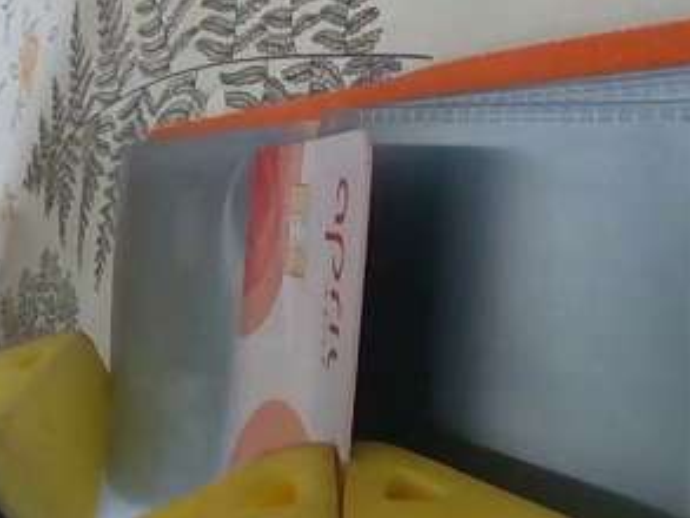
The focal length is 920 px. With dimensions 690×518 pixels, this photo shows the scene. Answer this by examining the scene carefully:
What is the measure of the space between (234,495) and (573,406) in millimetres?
33

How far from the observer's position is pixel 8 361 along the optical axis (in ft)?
0.507

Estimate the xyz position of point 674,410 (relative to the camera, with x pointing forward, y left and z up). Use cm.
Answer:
(8.2, -2.9, -1.3)

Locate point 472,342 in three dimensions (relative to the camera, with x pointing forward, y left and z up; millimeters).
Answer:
(101, -14, -9)

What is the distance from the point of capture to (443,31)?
0.376ft

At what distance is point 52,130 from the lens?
0.232 metres

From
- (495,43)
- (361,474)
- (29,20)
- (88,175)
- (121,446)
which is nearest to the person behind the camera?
(361,474)

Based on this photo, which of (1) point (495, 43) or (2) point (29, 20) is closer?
(1) point (495, 43)

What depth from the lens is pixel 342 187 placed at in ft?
0.321

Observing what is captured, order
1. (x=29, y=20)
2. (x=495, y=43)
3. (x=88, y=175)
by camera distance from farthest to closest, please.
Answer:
(x=29, y=20) → (x=88, y=175) → (x=495, y=43)

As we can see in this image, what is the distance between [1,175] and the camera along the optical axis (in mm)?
266

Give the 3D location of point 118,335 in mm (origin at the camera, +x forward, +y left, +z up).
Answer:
(169, 41, -14)

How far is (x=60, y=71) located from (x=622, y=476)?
189 mm

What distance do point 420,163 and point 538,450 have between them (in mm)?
35

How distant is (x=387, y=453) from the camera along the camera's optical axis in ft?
0.298

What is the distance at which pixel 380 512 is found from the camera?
0.079 m

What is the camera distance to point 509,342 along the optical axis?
9.7 centimetres

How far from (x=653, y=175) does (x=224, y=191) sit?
0.236 feet

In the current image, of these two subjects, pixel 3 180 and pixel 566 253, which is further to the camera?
pixel 3 180

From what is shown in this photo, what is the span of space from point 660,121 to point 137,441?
0.349ft

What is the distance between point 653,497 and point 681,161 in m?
0.030

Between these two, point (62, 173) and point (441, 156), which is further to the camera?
point (62, 173)

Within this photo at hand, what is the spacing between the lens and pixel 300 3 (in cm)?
14.2
